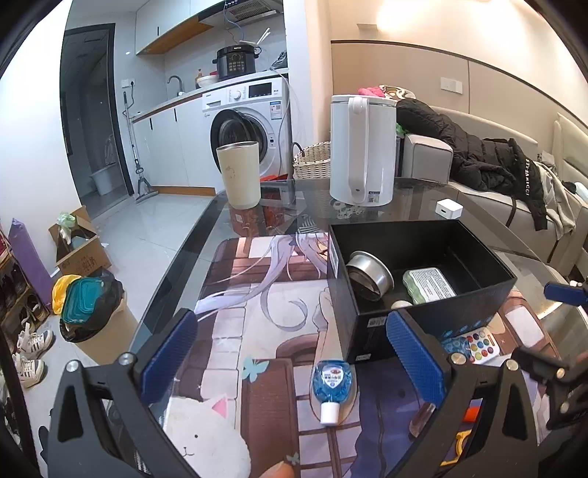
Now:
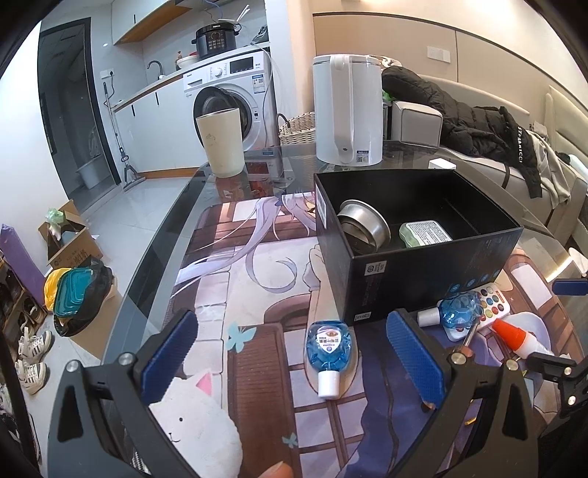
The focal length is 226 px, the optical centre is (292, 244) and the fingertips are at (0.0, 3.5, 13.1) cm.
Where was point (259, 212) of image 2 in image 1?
[274, 250]
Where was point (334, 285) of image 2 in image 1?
[340, 328]
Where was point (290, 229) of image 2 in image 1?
[303, 270]
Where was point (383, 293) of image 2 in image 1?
[383, 340]
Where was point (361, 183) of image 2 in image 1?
[370, 233]
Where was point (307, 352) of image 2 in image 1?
[313, 386]
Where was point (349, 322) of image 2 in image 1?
[351, 361]
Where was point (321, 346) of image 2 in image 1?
[325, 382]
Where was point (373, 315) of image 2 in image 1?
[373, 356]
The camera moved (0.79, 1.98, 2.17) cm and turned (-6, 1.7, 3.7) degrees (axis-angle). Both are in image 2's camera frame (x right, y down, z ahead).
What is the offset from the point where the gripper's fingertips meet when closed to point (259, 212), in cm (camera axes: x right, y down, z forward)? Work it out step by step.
Same point in image 1: (274, 250)
Lens distortion: small
With the camera's turn undone = (274, 250) rotated by (6, -1.7, -3.7) degrees = (267, 228)
Disparity in y = 228 - 212 = 16 px
Pixels from centre = 228 - 244 = -16 px
Depth = (focal length * move down - pixels from centre * move ahead) / disparity = (226 * 1.98 - (-16) * 2.17) / 16 = (447.48 - (-34.72)) / 16 = 482.2 / 16 = 30.1 cm
Right of the camera = (x - centre x) * depth / focal length = (259 - 292) * 30.1 / 226 = -4.4 cm
Down from the camera = (y - centre y) * depth / focal length = (212 - 244) * 30.1 / 226 = -4.3 cm
Offset = (right, down, depth) - fingertips = (-4.4, -4.3, 30.1) - (0.0, 3.5, 13.1) = (-4.4, -7.8, 17.0) cm
Is that point where the fingertips would close? no
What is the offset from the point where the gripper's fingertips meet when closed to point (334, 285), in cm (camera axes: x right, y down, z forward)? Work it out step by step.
Same point in image 1: (340, 328)
Lens distortion: too large to triangulate
Depth by eye ~ 17.2 cm
Right of the camera = (x - centre x) * depth / focal length = (334 - 292) * 17.2 / 226 = 3.2 cm
Down from the camera = (y - centre y) * depth / focal length = (285 - 244) * 17.2 / 226 = 3.1 cm
Offset = (right, down, depth) - fingertips = (3.2, 3.1, 17.2) - (0.0, 3.5, 13.1) = (3.2, -0.4, 4.1) cm
Is that point where the fingertips would close? no
